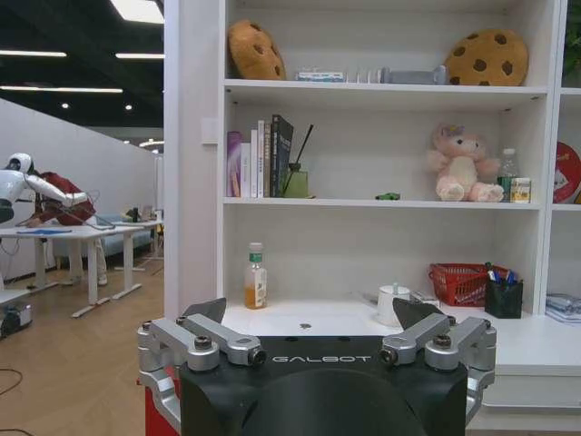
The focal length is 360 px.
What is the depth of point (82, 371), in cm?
223.2
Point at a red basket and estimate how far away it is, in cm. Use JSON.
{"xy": [458, 282], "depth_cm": 115.9}
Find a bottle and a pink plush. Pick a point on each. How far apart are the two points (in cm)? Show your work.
Bottle: at (255, 276), depth ~ 110.4 cm
Pink plush: at (458, 161), depth ~ 120.2 cm
Gap in the image plane ~ 77.2 cm
Depth gap = 120.2 - 110.4 = 9.8 cm
Straight-line distance = sqrt(gap in the image plane**2 + depth gap**2) = sqrt(77.2**2 + 9.8**2) = 77.8 cm
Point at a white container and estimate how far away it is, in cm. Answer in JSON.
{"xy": [386, 317], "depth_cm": 98.6}
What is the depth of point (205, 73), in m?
1.30
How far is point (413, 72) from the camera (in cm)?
111.0
